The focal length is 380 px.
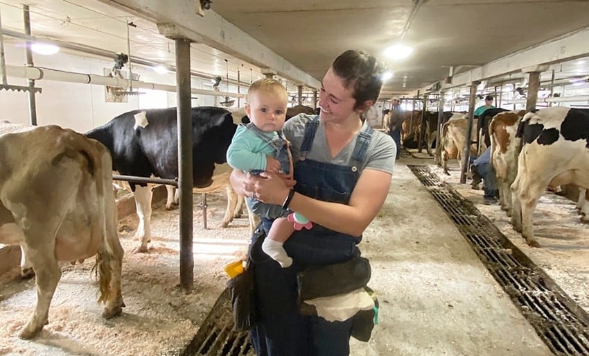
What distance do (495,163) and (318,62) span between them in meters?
3.54

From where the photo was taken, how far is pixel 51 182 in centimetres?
241

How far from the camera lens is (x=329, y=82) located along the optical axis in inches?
50.4

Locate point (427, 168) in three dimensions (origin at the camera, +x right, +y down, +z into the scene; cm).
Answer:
(346, -25, 990)

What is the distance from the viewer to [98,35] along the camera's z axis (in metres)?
4.76

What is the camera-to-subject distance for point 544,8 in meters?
3.21

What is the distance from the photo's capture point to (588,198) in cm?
541

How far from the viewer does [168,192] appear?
5.47 m

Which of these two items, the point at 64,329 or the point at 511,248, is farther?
the point at 511,248

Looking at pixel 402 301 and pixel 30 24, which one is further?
pixel 30 24

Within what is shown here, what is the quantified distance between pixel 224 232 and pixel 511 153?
432 centimetres

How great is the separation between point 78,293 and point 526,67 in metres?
6.09

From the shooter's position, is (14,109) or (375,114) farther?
(375,114)

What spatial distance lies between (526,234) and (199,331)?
3.96 meters

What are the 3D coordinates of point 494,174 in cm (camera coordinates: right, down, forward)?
(332, -6, 629)

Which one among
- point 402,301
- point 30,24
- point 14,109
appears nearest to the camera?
point 402,301

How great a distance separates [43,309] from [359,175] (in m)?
2.43

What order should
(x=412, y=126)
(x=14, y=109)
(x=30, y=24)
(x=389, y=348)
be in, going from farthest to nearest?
1. (x=412, y=126)
2. (x=14, y=109)
3. (x=30, y=24)
4. (x=389, y=348)

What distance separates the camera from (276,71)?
5957mm

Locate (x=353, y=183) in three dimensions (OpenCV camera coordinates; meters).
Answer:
(0.20, 0.02, 1.33)

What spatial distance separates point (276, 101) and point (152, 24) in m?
3.12

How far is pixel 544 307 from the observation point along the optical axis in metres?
3.08

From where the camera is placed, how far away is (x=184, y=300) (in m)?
3.03
